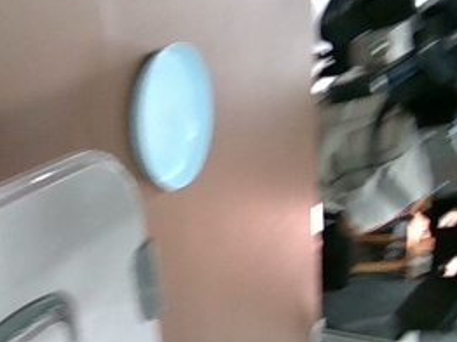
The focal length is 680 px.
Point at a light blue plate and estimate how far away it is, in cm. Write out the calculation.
Position in the image: (173, 96)
Edges: (172, 44), (172, 189)
Span in pixels = 189 - 44 = 145 px
Actual span ≈ 18.2 cm
Distance from the camera = focal length × actual span / span in pixels = 680 × 18.2 / 145 = 85.4 cm
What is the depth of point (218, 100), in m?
1.01
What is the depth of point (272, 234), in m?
1.26
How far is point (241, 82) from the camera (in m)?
1.08
